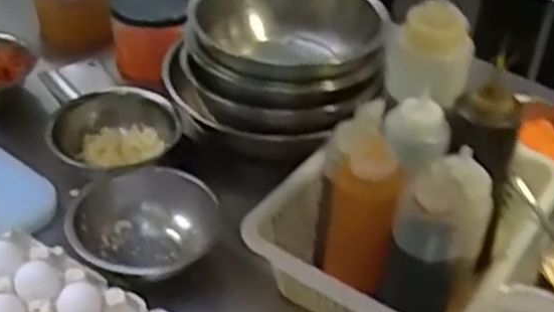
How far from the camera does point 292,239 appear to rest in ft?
2.673

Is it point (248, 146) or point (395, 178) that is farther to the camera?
point (248, 146)

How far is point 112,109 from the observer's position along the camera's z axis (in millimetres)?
955

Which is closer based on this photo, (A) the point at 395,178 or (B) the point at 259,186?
(A) the point at 395,178

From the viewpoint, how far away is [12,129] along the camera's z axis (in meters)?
0.986

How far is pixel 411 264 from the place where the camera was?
2.222 ft

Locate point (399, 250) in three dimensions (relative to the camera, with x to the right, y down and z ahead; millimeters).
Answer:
(109, 84, 665)

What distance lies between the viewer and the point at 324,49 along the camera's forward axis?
1.035m

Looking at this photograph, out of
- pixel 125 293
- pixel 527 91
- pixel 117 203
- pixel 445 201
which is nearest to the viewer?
pixel 445 201

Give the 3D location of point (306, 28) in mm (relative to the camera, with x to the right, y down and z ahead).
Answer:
(41, -178, 1051)

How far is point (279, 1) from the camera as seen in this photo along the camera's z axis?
1050 mm

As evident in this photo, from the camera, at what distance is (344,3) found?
930mm

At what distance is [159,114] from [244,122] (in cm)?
15.5

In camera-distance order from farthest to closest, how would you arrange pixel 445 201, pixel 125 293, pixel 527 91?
pixel 527 91 > pixel 125 293 > pixel 445 201

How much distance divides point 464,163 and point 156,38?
578 millimetres

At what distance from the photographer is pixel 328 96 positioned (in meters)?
0.858

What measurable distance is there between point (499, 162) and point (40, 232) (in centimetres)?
49.7

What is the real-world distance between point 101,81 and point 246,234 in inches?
18.46

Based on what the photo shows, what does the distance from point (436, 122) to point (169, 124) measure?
387 mm

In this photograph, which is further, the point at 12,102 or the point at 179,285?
the point at 12,102

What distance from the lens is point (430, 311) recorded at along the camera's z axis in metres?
0.700

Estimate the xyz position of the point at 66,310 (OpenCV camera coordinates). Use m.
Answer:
(-0.188, 0.138, 0.676)

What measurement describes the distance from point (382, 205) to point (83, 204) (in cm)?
32.7
